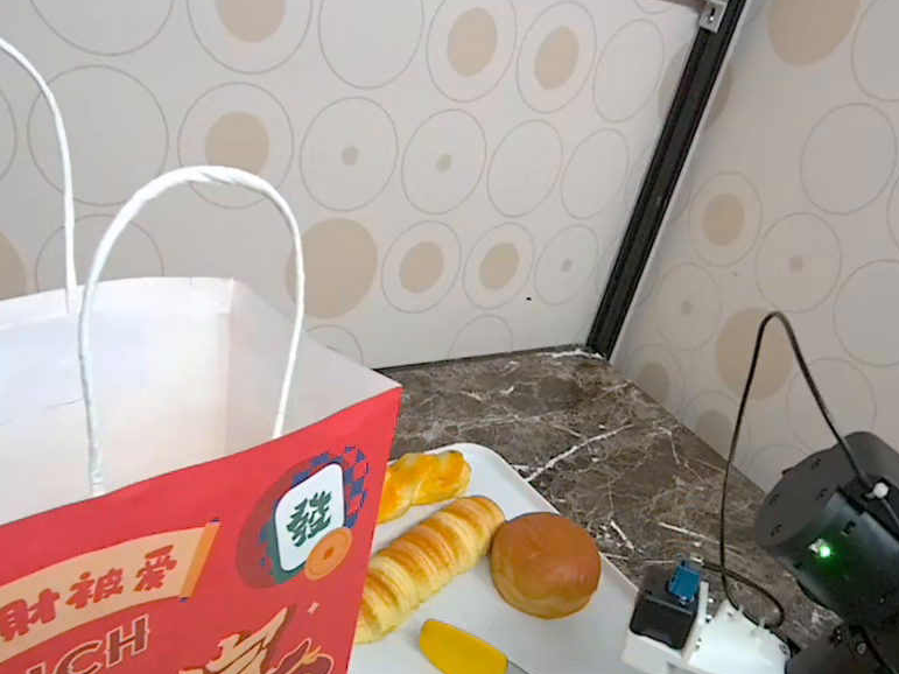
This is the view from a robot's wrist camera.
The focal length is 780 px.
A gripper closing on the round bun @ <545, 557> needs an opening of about 9.0 cm.
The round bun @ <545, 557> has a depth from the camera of 63.7 cm.
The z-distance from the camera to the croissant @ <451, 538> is 64.3 cm.
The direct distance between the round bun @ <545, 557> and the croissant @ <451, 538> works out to 7.8 cm.
